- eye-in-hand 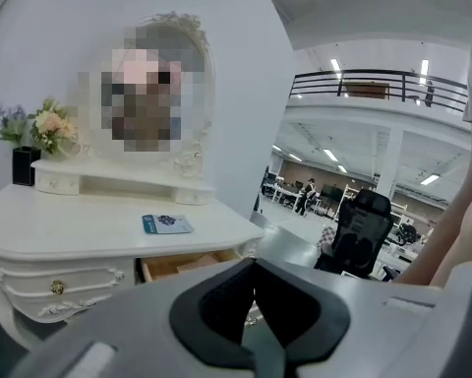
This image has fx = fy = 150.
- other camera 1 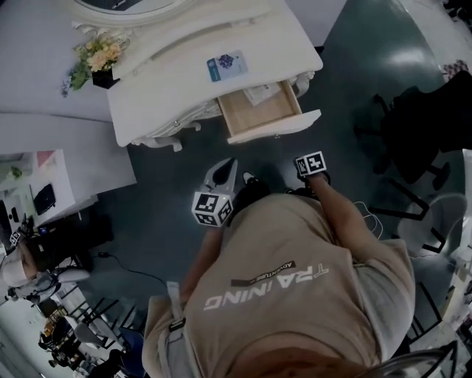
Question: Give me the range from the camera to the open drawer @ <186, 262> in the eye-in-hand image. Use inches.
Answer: about 17.8 inches

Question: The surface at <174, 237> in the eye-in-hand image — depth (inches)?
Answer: about 16.7 inches

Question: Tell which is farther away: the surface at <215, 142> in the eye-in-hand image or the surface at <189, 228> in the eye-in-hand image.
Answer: the surface at <215, 142> in the eye-in-hand image

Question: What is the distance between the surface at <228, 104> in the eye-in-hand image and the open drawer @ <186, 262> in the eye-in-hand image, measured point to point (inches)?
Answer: about 32.8 inches

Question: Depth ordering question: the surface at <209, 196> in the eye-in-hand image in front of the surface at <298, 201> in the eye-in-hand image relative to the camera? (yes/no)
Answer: yes

